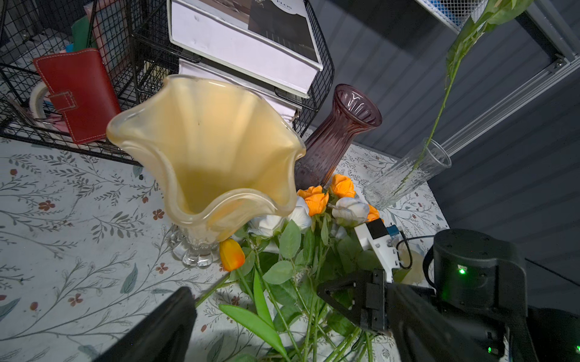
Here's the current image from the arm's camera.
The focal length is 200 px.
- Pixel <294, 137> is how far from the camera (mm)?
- In camera coordinates, pixel <294, 137> has a depth of 208 millimetres.
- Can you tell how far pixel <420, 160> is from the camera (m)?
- Pixel <420, 160> appears at a camera distance of 0.446 metres.
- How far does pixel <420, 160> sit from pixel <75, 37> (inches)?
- Measured in 3D, the distance from pixel <75, 37> to pixel <420, 160> is 24.5 inches.
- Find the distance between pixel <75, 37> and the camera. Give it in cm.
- From the viewpoint of this photo, pixel <75, 37> is 27.8 centimetres away.
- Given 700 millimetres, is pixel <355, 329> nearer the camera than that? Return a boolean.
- true
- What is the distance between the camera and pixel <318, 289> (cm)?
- Seen from the camera, pixel <318, 289> lies at a depth of 31.2 centimetres.
